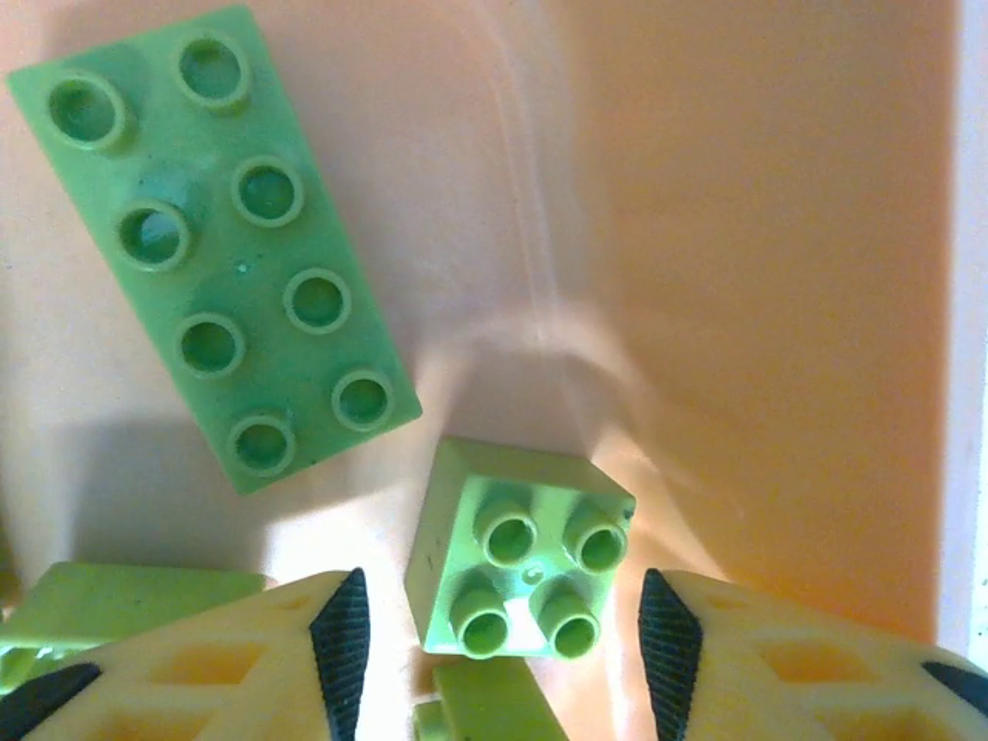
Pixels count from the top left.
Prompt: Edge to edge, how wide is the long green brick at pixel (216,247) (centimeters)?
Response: 3.0 centimetres.

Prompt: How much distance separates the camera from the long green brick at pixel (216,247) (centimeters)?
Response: 8.1 centimetres.

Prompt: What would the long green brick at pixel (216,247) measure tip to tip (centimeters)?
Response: 6.0 centimetres.

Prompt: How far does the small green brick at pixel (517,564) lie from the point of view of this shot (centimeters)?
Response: 9.6 centimetres.

